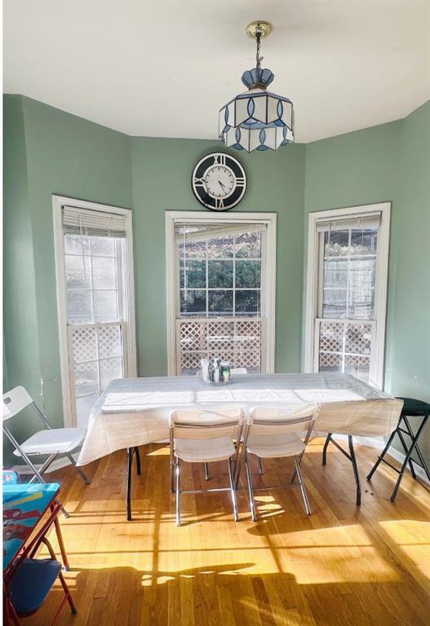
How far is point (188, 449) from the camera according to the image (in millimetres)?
2844

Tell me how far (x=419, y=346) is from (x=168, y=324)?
2518mm

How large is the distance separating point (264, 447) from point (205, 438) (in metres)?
0.49

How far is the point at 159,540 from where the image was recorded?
2.60m

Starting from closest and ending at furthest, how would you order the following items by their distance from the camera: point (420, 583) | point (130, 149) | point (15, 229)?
point (420, 583) → point (15, 229) → point (130, 149)

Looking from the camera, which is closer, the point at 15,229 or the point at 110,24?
the point at 110,24

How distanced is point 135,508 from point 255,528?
0.95 metres

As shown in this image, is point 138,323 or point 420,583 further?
point 138,323

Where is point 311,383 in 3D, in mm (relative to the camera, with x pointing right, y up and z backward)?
(824, -604, -3234)

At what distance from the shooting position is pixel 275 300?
4355mm

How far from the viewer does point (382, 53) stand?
268 centimetres

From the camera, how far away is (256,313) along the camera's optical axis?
4461 millimetres

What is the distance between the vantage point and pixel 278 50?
2658 millimetres

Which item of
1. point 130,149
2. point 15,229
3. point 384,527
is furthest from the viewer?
point 130,149

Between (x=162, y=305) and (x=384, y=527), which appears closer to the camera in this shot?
(x=384, y=527)

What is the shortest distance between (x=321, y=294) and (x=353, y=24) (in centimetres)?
255

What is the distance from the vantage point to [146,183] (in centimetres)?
407

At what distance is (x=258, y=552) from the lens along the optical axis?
2500 millimetres

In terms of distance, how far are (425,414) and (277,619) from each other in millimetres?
1840

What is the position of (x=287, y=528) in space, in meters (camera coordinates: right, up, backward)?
(0.52, -1.56, -2.73)

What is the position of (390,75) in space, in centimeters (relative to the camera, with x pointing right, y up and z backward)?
(136, 185, -294)

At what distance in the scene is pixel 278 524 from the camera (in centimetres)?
277

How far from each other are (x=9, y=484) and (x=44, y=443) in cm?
95
